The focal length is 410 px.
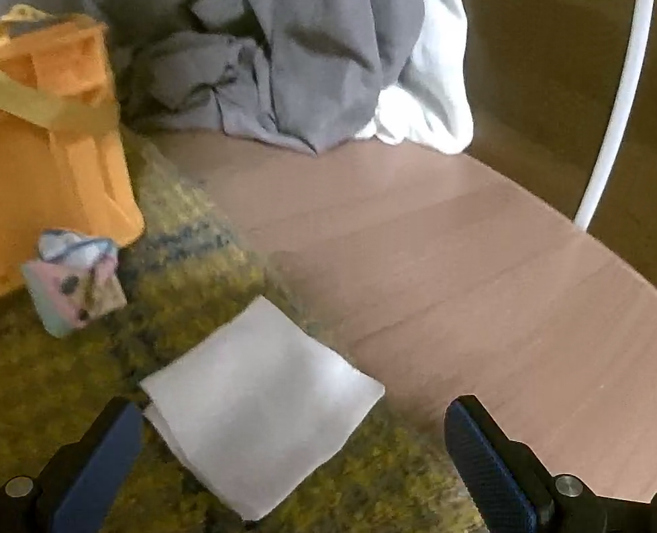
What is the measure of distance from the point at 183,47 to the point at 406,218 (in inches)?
11.82

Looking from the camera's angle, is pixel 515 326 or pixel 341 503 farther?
pixel 515 326

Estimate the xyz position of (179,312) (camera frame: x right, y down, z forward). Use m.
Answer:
(-0.079, 0.024, 0.208)

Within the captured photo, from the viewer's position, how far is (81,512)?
6.1 centimetres

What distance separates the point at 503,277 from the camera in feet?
0.843

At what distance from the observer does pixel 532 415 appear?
0.579 ft

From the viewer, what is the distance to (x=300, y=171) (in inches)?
13.68

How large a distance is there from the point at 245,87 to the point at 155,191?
18.2 cm

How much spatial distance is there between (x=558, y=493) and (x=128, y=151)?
0.400m

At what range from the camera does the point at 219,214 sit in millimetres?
283

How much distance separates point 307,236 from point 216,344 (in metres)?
0.133

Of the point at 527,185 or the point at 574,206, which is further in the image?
the point at 527,185

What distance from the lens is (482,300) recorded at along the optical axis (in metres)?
0.239

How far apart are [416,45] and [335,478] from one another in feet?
1.261

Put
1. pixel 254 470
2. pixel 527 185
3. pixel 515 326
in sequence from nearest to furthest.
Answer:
pixel 254 470
pixel 515 326
pixel 527 185

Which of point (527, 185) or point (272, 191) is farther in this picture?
point (527, 185)

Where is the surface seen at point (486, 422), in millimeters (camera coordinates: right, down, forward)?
(39, 37, 90)

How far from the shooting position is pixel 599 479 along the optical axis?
0.481 ft

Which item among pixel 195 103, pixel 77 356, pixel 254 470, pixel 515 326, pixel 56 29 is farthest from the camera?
pixel 195 103

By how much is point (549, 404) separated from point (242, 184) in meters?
0.271

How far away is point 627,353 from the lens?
20.9cm

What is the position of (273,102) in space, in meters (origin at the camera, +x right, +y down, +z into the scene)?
(-0.053, -0.166, 0.391)

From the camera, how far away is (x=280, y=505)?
13.6 centimetres
